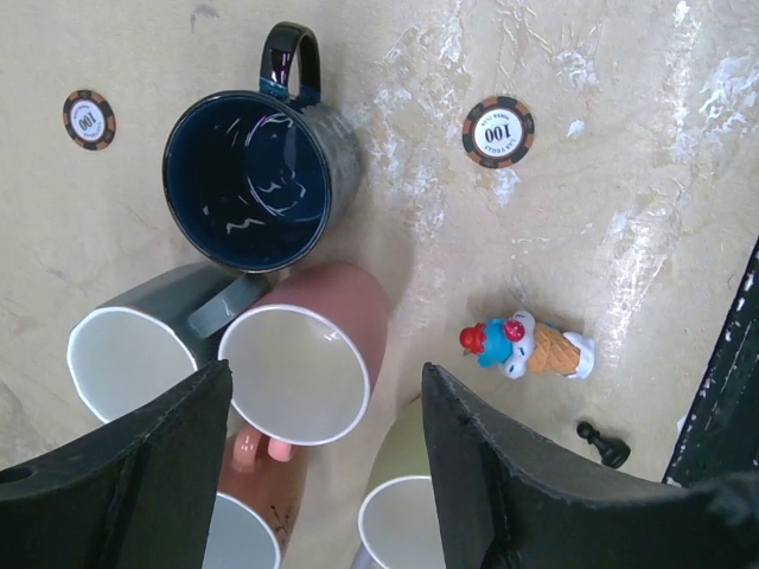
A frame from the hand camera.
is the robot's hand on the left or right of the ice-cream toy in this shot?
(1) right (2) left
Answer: 2
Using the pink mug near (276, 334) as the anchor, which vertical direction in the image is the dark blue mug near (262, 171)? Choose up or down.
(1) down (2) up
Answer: 2
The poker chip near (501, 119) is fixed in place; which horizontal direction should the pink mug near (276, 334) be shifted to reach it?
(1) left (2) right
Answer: 2
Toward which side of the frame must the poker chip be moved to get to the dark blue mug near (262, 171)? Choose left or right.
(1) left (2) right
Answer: 1
